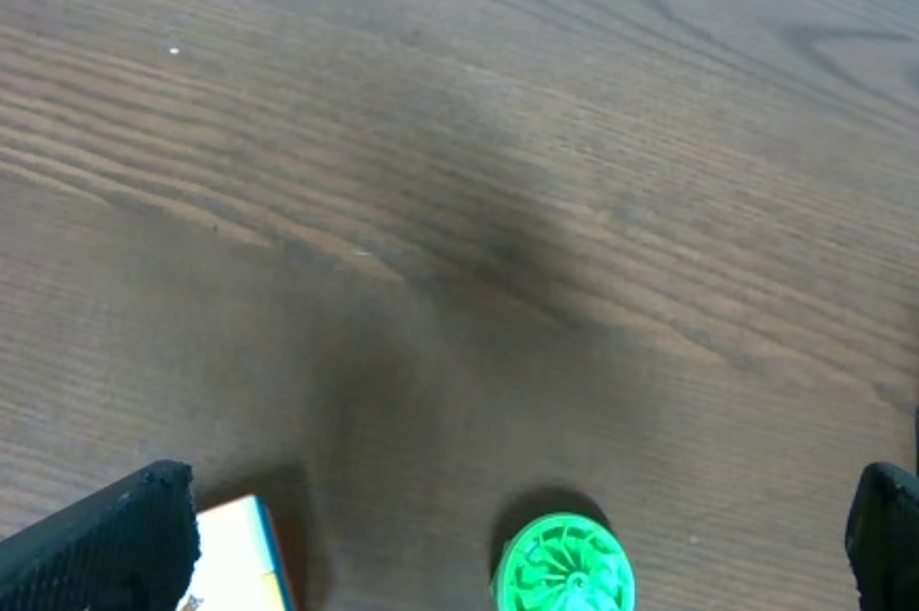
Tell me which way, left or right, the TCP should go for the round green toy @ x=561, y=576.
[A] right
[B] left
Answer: A
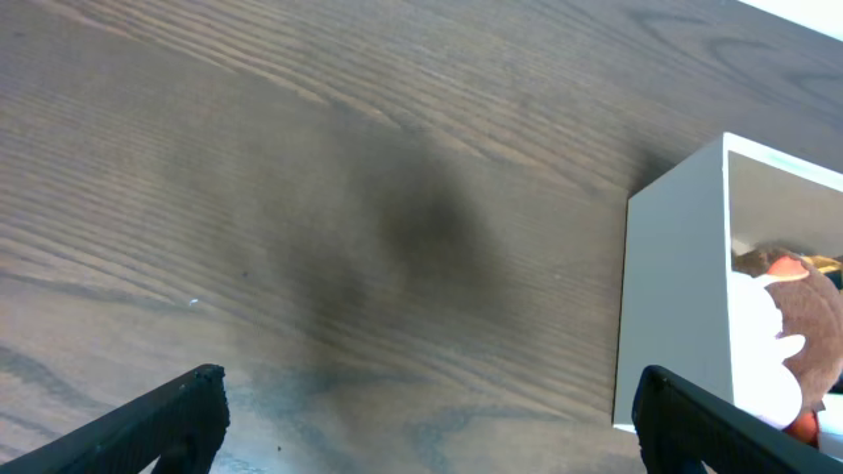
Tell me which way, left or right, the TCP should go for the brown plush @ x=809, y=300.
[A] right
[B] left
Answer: A
